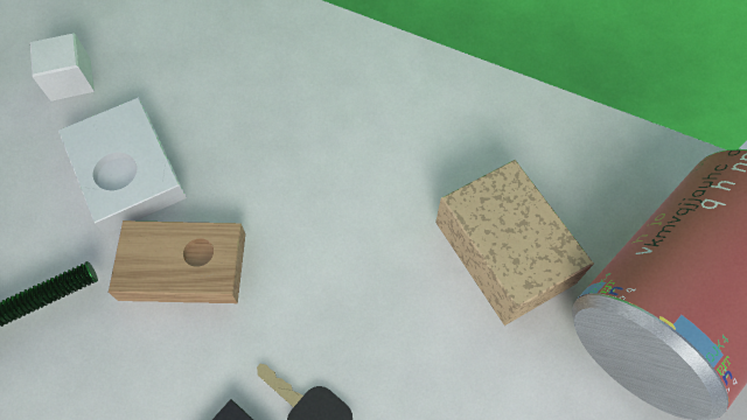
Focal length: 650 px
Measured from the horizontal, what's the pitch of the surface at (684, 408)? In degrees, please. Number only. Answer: 90
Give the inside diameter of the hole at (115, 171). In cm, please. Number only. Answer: 2.3
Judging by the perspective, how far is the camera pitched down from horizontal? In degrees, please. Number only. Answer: 65
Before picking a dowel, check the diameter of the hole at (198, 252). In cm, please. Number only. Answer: 1.6
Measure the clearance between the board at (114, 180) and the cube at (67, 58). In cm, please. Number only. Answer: 2.8
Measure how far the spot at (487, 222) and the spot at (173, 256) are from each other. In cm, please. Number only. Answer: 15.9
